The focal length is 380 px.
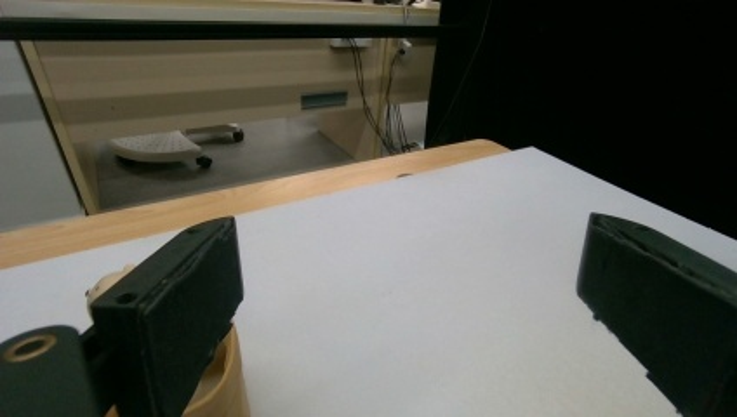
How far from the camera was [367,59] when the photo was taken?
1563 millimetres

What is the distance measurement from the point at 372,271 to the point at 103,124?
1230mm

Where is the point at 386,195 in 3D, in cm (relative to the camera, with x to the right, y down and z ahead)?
(2.2, -1.7, 47.9)

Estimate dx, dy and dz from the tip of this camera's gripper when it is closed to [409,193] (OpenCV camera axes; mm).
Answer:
(42, -27, 373)

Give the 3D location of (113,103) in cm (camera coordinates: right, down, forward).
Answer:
(-79.9, -33.0, 117.2)

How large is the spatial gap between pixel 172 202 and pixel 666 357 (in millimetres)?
486

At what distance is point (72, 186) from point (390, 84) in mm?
1248

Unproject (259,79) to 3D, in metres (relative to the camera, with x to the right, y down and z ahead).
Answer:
(-0.401, -0.477, 1.383)

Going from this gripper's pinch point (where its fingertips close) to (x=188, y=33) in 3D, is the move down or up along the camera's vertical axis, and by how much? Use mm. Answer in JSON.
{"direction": "up", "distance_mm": 435}

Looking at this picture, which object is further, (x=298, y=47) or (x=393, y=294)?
(x=298, y=47)

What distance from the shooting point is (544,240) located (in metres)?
0.421

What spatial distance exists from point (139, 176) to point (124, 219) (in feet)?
4.559

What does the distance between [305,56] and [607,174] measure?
1147mm

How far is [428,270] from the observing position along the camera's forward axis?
1.192 feet

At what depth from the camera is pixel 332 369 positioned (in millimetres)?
266

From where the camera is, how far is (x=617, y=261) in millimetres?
79

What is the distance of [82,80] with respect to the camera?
109.6 centimetres

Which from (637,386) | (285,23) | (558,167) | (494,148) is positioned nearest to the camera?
(637,386)

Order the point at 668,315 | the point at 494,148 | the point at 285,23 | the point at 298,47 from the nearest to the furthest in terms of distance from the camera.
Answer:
1. the point at 668,315
2. the point at 494,148
3. the point at 285,23
4. the point at 298,47

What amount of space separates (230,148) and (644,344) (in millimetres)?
2020

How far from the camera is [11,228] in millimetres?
1157

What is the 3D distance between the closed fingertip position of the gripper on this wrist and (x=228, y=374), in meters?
0.120

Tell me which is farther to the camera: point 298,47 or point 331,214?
point 298,47

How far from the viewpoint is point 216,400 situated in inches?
6.64

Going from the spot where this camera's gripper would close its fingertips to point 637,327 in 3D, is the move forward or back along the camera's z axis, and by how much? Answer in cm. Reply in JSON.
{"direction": "back", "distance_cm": 3.8}

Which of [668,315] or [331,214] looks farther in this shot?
[331,214]

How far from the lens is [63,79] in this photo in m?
1.067
